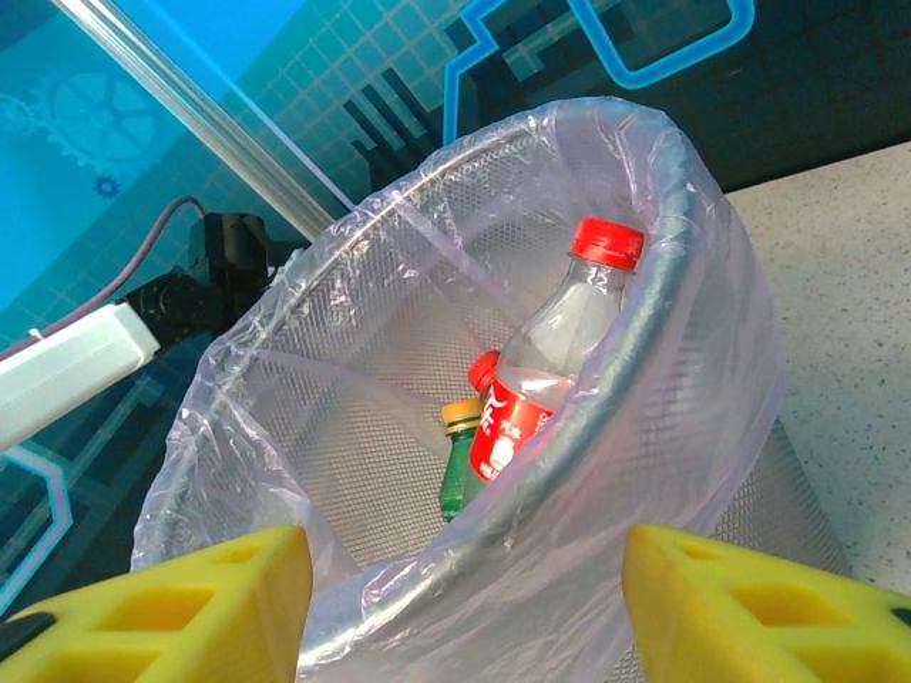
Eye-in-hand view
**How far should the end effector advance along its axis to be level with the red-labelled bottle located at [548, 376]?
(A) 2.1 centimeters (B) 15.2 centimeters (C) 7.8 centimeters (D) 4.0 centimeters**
B

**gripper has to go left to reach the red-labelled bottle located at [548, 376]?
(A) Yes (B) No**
B

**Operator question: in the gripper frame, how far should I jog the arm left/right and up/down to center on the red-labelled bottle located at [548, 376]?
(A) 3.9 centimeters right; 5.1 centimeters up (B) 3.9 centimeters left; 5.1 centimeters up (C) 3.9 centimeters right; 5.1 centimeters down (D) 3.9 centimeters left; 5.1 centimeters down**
C

